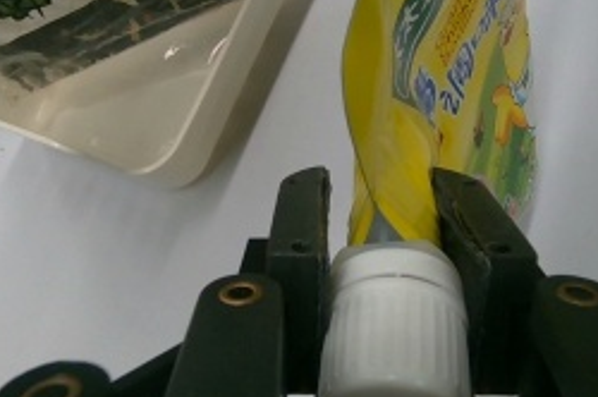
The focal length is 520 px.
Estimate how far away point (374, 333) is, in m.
0.074
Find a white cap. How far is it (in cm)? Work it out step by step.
Pixel: (395, 376)
Edge pixels: (324, 346), (465, 346)
Apparent size = 465 − 324 = 141 px
Real size ≈ 2.0 cm
Distance from the camera = focal length × real size / apparent size = 520 × 2.0 / 141 = 7.4 cm
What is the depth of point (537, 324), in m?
0.068
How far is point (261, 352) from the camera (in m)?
0.062
